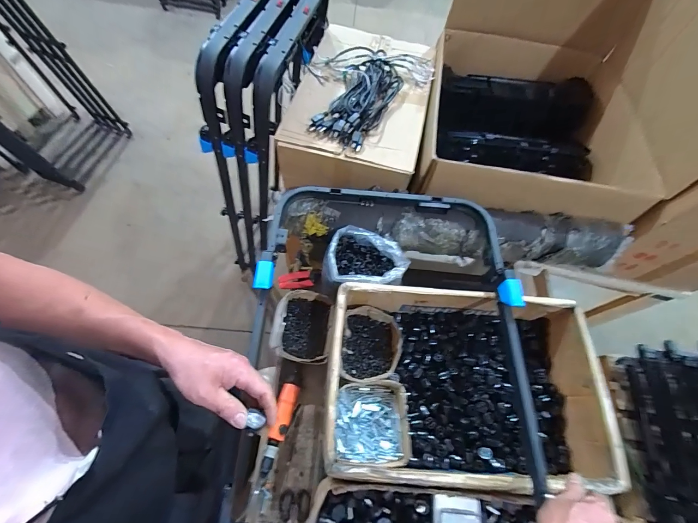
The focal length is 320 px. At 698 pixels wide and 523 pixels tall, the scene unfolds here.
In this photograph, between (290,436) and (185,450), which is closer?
(185,450)

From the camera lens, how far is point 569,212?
0.78 m

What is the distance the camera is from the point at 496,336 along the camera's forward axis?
75.1 centimetres

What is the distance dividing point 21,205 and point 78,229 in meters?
0.32

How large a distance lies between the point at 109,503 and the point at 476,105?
1.20 meters

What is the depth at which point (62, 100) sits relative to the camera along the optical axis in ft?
6.28

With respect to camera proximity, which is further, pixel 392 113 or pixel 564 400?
pixel 392 113

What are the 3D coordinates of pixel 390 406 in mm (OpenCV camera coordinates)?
(92, 322, 698)

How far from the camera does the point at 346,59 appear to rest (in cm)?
91.2

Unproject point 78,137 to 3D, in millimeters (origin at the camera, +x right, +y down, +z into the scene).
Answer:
(-1697, -782, 1979)

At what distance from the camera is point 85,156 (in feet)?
6.23

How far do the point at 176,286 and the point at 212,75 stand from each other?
1164 mm

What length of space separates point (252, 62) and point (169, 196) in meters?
1.41

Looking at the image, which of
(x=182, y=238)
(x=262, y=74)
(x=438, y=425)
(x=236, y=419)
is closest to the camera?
(x=236, y=419)

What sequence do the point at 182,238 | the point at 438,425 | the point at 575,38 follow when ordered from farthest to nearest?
the point at 182,238, the point at 575,38, the point at 438,425

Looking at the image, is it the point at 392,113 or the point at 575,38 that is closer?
the point at 392,113

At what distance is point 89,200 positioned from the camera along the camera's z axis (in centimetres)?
178.8

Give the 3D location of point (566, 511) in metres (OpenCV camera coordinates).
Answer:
(0.266, 0.306, 0.386)

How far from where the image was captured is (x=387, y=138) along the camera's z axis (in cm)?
81.3

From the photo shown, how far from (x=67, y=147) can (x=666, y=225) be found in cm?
276.9

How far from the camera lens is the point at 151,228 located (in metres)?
1.75

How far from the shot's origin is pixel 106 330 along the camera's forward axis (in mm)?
399

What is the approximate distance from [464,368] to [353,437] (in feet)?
0.94
